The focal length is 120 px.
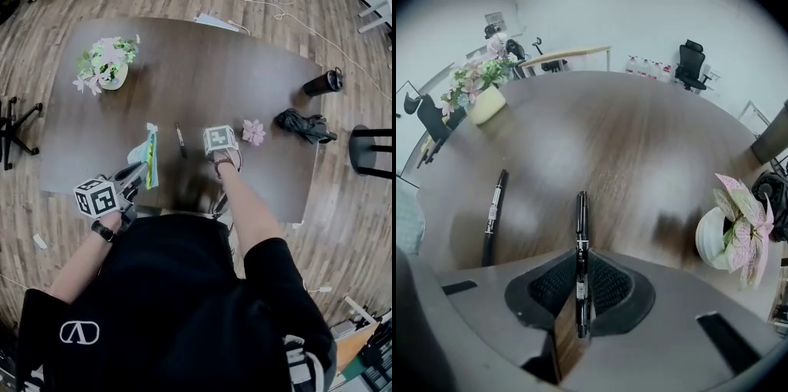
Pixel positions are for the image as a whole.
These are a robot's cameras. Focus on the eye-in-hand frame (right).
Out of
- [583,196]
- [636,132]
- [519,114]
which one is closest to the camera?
[583,196]

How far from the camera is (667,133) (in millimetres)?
195

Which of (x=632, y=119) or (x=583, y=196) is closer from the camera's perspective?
(x=583, y=196)

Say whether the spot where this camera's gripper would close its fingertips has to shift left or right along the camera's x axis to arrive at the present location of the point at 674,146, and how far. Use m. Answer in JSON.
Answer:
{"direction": "right", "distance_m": 0.172}

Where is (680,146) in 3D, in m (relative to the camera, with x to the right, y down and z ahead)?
(0.171, -0.093, 0.183)

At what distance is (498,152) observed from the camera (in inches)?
8.51

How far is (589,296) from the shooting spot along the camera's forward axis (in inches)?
3.83

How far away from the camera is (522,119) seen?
248 millimetres

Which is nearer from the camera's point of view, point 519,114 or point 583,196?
point 583,196

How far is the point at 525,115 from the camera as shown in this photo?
252mm

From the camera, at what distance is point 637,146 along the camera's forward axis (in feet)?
0.618

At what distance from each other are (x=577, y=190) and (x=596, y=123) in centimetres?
14.9

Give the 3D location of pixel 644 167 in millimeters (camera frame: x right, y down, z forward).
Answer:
(84, -46, 175)

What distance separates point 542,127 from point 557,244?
0.806 ft

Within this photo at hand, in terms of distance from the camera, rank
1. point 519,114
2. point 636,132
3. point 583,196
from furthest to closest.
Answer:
point 519,114, point 636,132, point 583,196

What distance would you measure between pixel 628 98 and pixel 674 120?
126mm

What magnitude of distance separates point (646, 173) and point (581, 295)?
0.182 m

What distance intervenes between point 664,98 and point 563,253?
1.403 ft

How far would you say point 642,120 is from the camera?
21.0cm

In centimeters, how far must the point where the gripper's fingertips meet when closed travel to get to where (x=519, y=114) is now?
38.4

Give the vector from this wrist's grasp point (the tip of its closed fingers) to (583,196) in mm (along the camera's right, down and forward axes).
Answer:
(3, -50, 58)

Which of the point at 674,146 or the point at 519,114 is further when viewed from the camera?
the point at 519,114

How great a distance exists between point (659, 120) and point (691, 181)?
0.152m

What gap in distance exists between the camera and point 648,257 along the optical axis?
0.470ft

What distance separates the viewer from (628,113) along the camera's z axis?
21.9cm

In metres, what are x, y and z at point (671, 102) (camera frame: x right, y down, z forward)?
(0.226, -0.259, 0.234)
